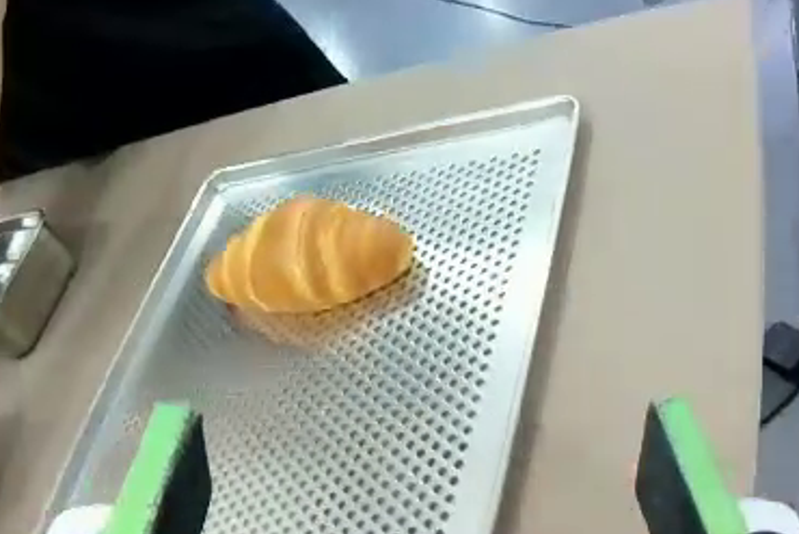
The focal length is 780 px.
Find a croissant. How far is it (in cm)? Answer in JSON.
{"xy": [314, 256], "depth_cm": 41.6}
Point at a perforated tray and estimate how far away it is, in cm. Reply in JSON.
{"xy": [361, 420], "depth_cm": 37.3}
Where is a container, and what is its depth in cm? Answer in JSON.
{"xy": [24, 267], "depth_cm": 58.5}
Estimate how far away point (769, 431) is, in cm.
104.6
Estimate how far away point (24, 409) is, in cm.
53.7
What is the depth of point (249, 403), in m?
0.421
